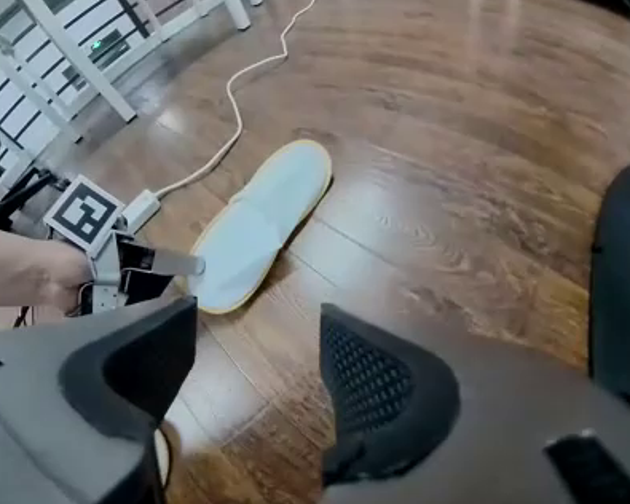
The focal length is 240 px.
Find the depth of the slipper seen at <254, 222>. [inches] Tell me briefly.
Roughly 13.4 in.
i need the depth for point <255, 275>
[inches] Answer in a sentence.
I'd say 13.2 in.
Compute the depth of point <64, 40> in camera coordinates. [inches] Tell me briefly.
12.4 in, roughly.
